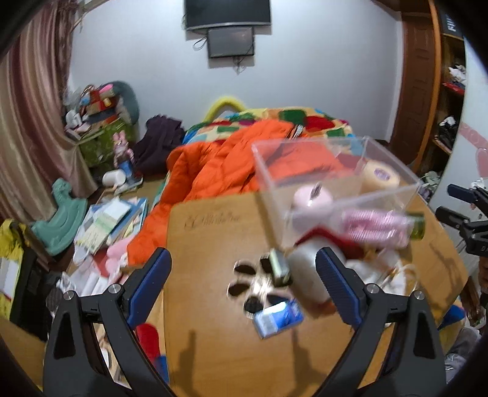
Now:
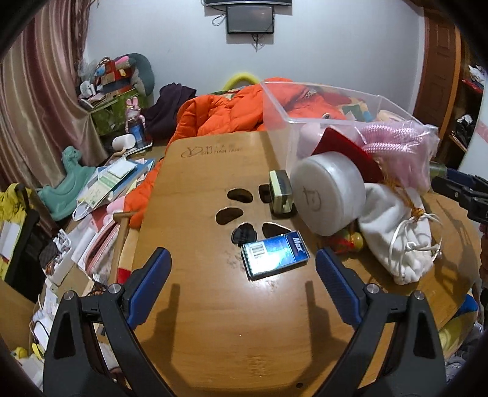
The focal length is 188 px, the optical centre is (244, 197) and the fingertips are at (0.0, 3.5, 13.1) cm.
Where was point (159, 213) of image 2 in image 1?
[177, 289]
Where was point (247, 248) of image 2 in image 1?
[258, 317]
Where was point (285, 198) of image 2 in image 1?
[283, 274]
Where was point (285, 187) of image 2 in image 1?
[282, 265]
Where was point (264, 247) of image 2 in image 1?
[270, 316]
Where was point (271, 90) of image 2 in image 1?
[262, 156]
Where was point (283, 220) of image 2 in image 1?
[283, 289]
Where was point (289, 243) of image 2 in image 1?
[289, 309]
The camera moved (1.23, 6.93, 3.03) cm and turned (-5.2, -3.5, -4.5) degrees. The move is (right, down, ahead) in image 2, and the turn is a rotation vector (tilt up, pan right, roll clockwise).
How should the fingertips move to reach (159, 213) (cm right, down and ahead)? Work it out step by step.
Match in image 1: (177, 289)
Lens distortion: too large to triangulate
Estimated depth ≈ 18.1 cm
Right of the camera ≈ -8.8 cm
Down from the camera ≈ 1.7 cm
From the fingertips = (right, down, depth) - fingertips = (-8.8, 1.7, 18.1) - (0.0, 3.5, 13.1) = (-8.8, -1.8, 5.0) cm
Would the fingertips close on that exact spot? no
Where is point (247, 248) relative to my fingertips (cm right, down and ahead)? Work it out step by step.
Match in image 1: (258, 317)
Lens distortion: too large to triangulate
Estimated depth ≈ 14.4 cm
Right of the camera = (x - centre x) · depth / focal length = (247 - 244) · 14.4 / 188 = 0.2 cm
Down from the camera = (y - centre y) · depth / focal length = (248 - 197) · 14.4 / 188 = 3.9 cm
From the fingertips = (right, down, depth) - fingertips = (0.2, 3.9, 14.4) - (0.0, 3.5, 13.1) = (0.2, 0.4, 1.3) cm
Would the fingertips close on that exact spot? maybe
